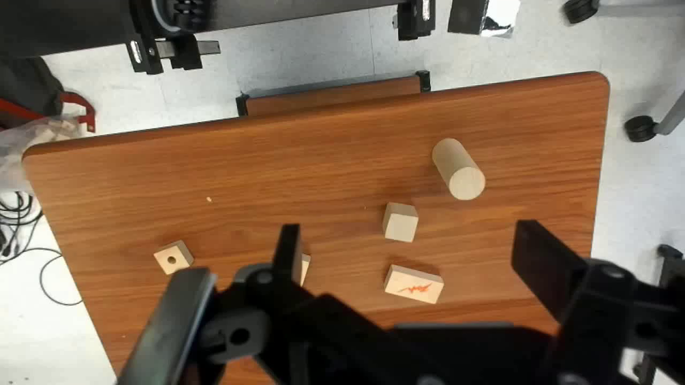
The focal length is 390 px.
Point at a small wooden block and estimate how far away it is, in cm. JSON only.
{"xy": [401, 223], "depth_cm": 40.1}
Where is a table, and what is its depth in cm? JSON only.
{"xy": [294, 177], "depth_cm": 40.8}
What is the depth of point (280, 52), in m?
1.059
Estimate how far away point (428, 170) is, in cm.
40.3
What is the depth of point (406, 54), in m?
1.054
